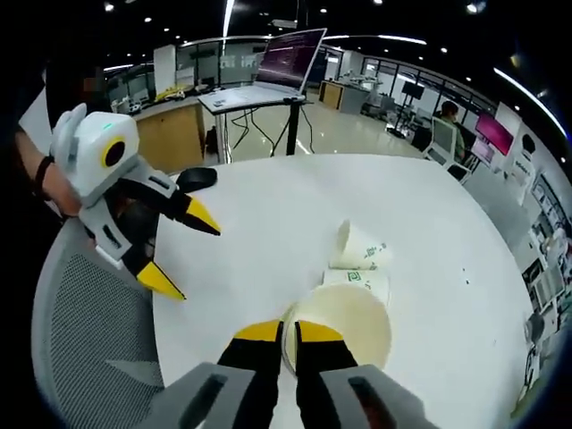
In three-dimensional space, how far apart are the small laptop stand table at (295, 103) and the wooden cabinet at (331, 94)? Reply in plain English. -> Straight line: 444 cm.
